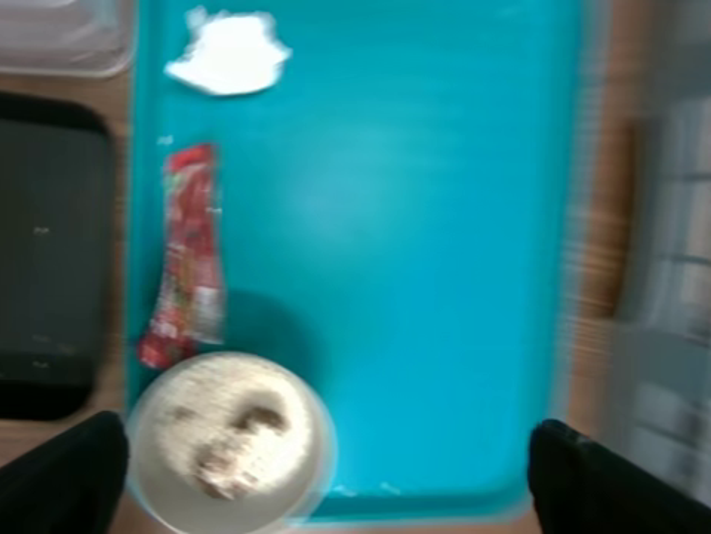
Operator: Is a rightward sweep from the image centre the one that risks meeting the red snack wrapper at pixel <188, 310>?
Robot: no
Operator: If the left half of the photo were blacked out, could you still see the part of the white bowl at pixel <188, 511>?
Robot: no
